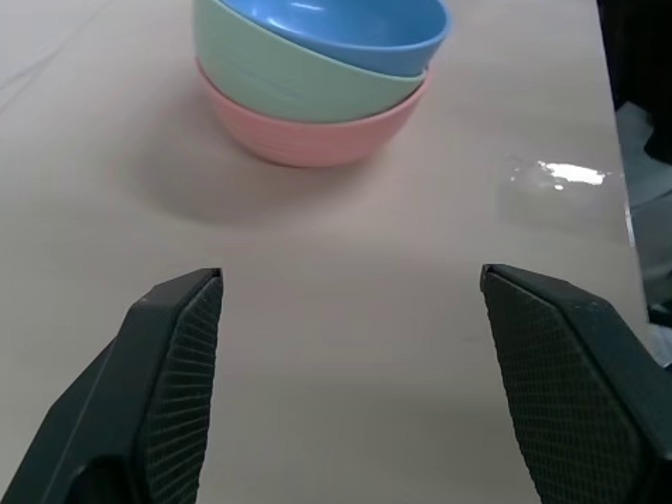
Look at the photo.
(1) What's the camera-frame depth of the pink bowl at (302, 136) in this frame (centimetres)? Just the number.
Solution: 27.3
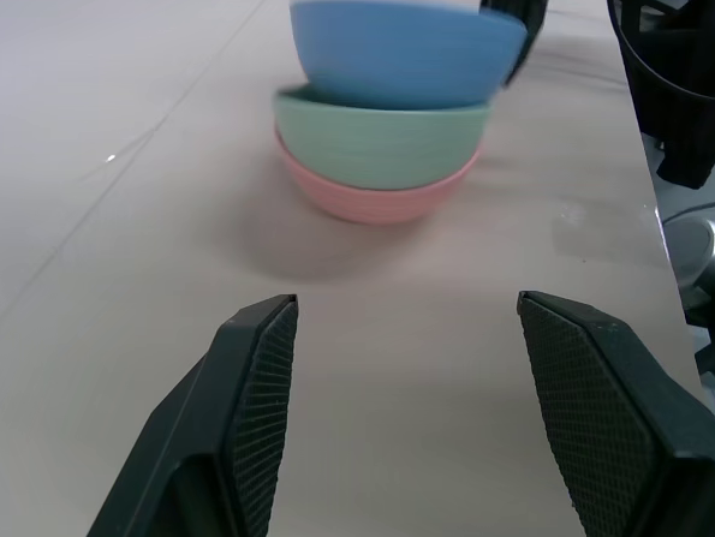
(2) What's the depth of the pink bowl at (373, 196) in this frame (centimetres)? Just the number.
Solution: 26.1
